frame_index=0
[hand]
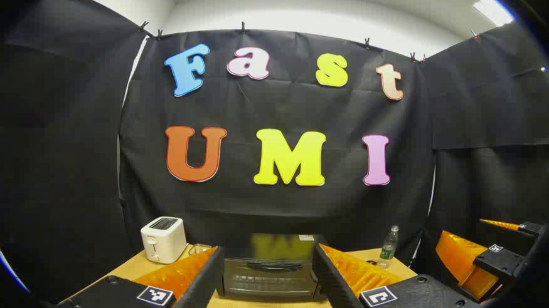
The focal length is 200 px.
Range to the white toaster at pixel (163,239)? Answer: 56.5 cm.
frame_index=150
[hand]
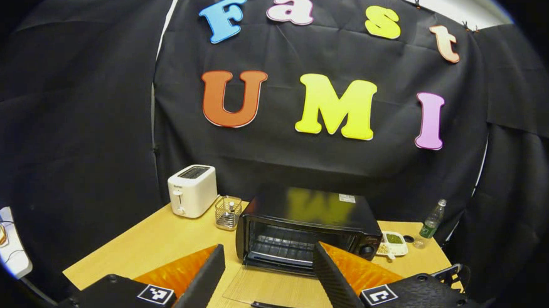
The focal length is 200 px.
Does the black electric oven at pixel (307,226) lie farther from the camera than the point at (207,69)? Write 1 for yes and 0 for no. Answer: 0
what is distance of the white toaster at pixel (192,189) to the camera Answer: 62.0 cm.
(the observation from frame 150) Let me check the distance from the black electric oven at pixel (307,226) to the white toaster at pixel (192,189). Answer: 41.4 cm.
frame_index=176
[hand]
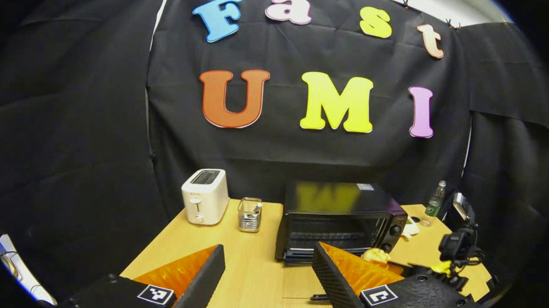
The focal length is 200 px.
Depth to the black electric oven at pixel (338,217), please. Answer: 42.6 cm.
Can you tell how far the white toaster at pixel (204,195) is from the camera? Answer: 59.4 cm.
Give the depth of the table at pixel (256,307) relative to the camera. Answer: 31.5 cm.
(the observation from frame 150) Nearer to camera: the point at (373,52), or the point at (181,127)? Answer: The point at (373,52).
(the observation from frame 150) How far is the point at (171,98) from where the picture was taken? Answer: 87.1 cm.
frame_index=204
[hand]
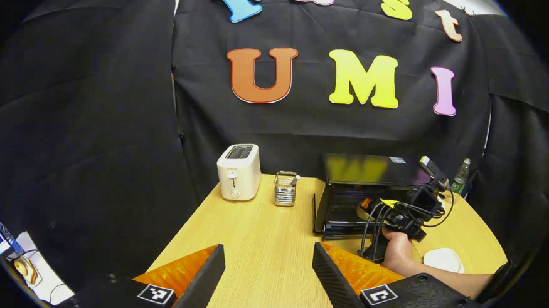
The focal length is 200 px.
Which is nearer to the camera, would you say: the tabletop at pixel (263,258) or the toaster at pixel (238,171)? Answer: The tabletop.
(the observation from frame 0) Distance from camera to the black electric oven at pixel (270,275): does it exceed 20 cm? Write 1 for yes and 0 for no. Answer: 1
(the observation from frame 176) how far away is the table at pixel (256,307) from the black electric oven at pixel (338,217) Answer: 30.8 cm.
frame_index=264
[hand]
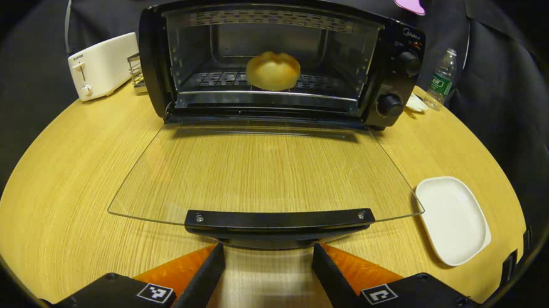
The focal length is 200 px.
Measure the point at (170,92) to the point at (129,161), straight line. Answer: 11.2 cm.
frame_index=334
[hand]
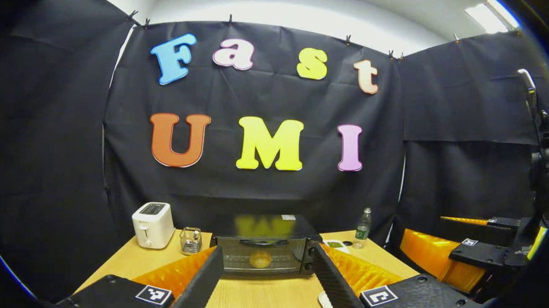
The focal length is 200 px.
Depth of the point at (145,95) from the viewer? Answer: 87.3 cm.
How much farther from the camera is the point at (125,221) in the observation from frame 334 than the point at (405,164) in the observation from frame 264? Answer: 60.1 cm.
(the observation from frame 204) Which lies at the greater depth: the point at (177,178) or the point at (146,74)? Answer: The point at (177,178).
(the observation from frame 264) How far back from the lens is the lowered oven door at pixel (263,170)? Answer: 20.9 cm.
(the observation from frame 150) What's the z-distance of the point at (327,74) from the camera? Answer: 78.8 cm.
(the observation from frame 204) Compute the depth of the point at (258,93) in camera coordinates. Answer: 86.5 cm.
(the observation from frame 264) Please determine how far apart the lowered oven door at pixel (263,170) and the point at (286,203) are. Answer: 5.0 cm.
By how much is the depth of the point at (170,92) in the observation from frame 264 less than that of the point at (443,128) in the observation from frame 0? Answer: 62.4 cm.
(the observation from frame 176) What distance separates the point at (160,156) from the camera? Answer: 89.1 cm.
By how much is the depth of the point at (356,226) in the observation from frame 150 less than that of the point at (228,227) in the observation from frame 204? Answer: 15.2 cm.
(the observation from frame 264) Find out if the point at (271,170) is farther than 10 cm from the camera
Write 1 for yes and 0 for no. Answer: 1
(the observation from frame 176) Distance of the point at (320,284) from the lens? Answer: 39.1 cm.
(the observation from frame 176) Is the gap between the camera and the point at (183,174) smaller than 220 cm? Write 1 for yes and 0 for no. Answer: 1
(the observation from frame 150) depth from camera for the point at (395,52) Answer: 69.4 cm.
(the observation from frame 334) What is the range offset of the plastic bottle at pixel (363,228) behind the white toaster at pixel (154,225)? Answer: 14.8 cm.
